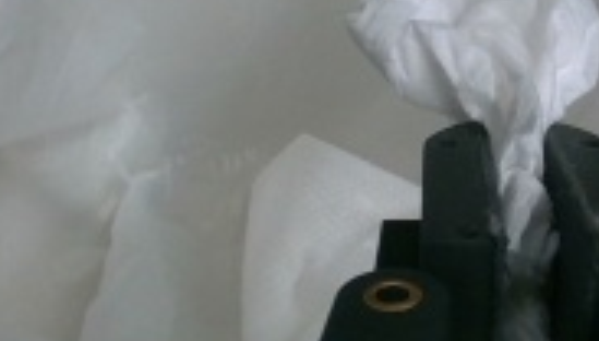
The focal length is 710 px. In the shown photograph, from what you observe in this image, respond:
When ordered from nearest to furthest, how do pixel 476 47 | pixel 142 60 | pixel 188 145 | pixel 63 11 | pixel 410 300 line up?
pixel 410 300 → pixel 476 47 → pixel 63 11 → pixel 142 60 → pixel 188 145

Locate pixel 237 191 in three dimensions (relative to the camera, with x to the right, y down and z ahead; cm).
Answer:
(-2.2, 0.8, 27.6)

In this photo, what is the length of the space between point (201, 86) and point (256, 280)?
0.236 ft

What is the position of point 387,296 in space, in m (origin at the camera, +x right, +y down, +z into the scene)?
(0.009, 0.013, 0.072)

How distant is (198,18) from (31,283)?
0.312ft

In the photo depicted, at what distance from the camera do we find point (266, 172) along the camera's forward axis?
0.915ft

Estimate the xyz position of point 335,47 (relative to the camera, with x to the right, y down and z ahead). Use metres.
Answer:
(0.013, -0.043, 0.251)

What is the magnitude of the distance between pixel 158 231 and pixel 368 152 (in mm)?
84

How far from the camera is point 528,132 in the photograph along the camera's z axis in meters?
0.093

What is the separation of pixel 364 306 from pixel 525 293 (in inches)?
1.18

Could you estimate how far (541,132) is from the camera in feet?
0.307

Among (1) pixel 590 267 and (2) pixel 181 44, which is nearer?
(1) pixel 590 267

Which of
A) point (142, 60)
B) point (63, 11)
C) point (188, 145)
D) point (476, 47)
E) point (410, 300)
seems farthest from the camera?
point (188, 145)

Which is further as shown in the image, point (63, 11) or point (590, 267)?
point (63, 11)

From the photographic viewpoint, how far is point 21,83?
19.1 centimetres

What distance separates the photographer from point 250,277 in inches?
10.48

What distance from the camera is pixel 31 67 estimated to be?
0.193 meters

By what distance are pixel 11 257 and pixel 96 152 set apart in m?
0.045

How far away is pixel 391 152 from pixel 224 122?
64mm

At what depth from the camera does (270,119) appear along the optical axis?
0.277 metres

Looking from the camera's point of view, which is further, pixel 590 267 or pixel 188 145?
pixel 188 145

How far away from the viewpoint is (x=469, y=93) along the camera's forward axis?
0.100 m

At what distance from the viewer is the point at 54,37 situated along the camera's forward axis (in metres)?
0.201
